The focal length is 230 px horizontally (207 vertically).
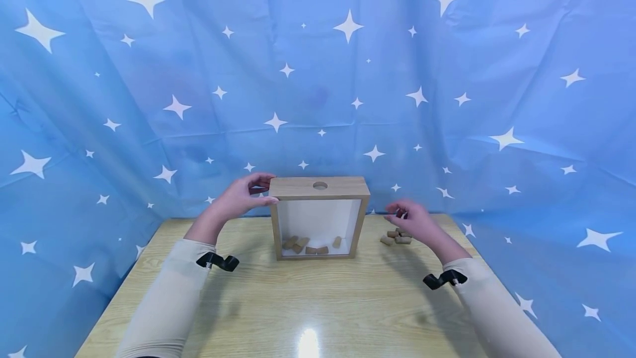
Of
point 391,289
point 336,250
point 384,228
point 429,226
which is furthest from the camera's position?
point 384,228

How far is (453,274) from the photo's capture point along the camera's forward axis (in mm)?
451

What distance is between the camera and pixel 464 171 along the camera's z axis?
0.64 metres

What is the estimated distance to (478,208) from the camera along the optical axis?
0.71 m

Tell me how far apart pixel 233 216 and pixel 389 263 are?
18.24 inches

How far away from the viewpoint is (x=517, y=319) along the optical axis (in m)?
0.46

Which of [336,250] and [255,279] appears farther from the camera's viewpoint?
[336,250]

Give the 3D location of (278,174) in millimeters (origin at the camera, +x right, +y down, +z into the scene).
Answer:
(-100, -15, 723)

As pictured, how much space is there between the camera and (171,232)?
736mm

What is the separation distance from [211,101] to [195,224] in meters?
0.33

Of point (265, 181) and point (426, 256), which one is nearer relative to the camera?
point (265, 181)

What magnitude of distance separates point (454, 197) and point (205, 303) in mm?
774

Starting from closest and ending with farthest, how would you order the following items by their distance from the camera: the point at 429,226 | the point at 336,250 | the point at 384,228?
the point at 429,226, the point at 336,250, the point at 384,228

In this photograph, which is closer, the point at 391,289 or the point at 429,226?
the point at 429,226

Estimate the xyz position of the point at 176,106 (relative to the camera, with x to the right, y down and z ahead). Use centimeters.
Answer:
(-32.4, -19.4, 56.6)

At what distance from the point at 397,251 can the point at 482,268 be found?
25.8cm

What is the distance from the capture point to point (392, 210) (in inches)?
24.28

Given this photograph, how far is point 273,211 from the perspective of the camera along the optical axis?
542mm

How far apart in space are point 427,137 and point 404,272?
1.368ft

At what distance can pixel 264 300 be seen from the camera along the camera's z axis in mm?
572

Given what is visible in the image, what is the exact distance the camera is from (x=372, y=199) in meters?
0.81

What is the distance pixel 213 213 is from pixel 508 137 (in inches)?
26.22

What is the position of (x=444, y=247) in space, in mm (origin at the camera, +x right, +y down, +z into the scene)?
(276, 157, 485)
